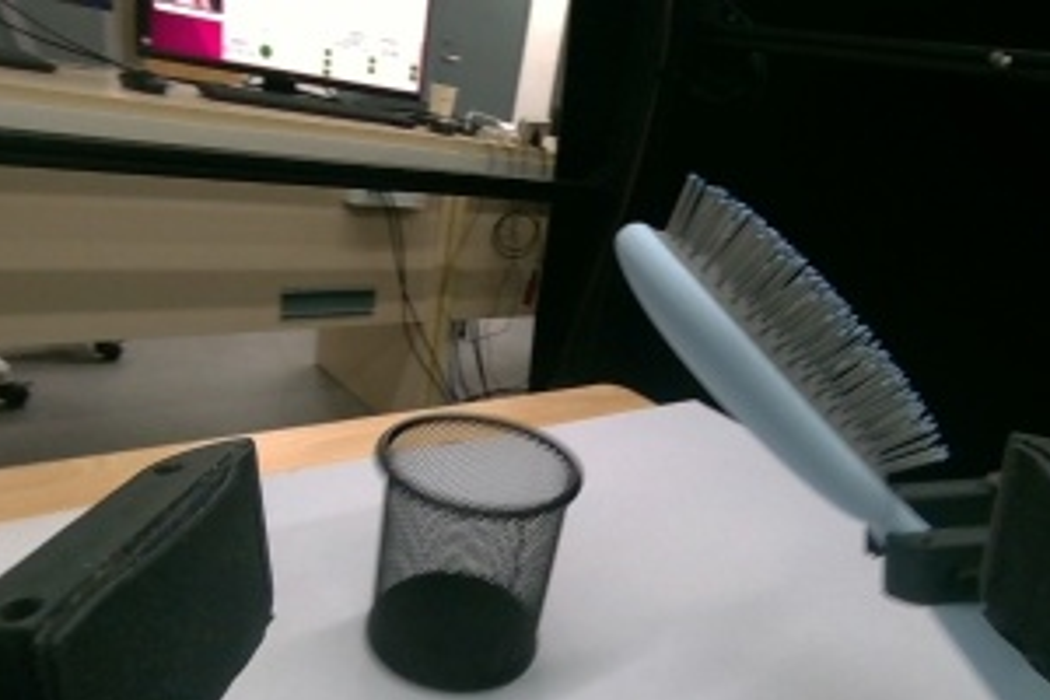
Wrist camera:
how long the cup located at [484, 477] is?
=> around 4.9 inches
Quick one: is the cup located at [484, 477] under 6 inches wide?
=> yes
Which is further off, the brush handle or the cup located at [484, 477]?
=> the cup
